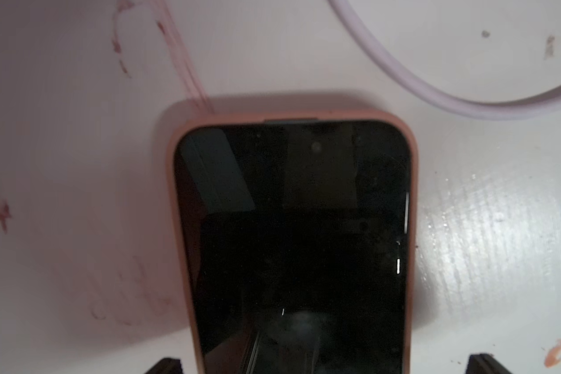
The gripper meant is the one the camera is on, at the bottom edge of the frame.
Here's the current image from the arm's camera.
How far in front of the tool tip does the phone near (294, 236) sit along the gripper's axis, ignoring sideways offset (mm)? Answer: 19 millimeters
Please tell me if, in the camera image, the end effector must shift up or down to be aimed at the phone near (294, 236). Answer: up
Give me the side offset to the phone near (294, 236), measured from the fingertips. I need it in mm. Answer: 10 millimeters left
